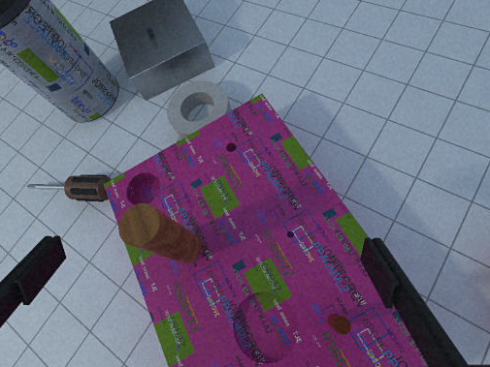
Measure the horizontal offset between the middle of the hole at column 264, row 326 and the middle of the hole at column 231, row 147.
0.128m
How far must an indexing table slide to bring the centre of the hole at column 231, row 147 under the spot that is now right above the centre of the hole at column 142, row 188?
0.077m
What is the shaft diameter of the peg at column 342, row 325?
0.008m
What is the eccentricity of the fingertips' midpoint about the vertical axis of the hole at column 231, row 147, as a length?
0.096m
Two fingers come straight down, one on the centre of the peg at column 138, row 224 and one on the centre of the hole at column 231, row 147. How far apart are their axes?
0.083m
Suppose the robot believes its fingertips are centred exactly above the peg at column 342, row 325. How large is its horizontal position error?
0.055m
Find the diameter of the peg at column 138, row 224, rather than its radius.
0.022m
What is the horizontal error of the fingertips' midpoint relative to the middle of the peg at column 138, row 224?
0.050m
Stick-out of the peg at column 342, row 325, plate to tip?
0.039m
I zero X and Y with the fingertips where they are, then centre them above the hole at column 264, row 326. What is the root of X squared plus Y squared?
0.032m
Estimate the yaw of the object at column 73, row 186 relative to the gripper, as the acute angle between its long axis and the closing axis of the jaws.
5 deg
